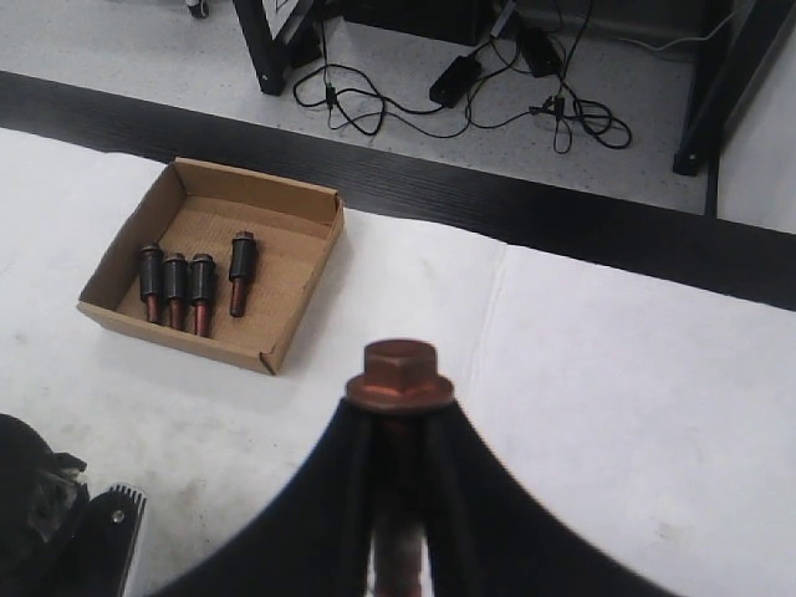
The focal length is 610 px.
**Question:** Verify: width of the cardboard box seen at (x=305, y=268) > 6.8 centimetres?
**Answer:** yep

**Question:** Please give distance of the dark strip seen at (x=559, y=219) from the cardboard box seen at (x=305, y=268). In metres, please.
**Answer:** 0.221

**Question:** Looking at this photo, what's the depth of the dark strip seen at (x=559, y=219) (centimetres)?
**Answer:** 52.8

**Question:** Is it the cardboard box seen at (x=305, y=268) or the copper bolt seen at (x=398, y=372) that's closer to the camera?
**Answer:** copper bolt

